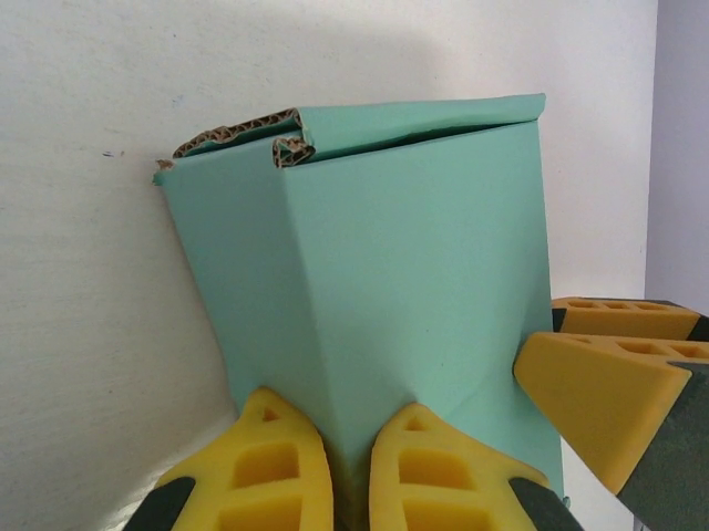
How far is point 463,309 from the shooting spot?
0.315 feet

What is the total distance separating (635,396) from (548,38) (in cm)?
22.8

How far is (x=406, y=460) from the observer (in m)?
0.07

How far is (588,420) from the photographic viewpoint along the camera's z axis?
3.88 inches

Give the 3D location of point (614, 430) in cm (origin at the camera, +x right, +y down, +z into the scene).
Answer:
(5.8, 3.6, 9.4)

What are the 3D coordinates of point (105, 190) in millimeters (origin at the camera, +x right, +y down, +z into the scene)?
(-46, -14, 81)

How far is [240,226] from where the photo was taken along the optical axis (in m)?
0.07

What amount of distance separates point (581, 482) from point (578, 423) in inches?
11.67

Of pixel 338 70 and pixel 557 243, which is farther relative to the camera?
pixel 557 243

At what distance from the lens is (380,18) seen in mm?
137

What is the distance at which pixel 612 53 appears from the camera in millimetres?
353

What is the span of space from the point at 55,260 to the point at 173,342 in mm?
28

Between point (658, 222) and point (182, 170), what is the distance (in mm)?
587

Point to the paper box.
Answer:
(377, 278)

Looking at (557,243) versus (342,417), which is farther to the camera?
(557,243)

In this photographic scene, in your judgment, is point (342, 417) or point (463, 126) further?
point (463, 126)

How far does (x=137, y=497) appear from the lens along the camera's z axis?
8.7 centimetres

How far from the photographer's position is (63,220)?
76 mm
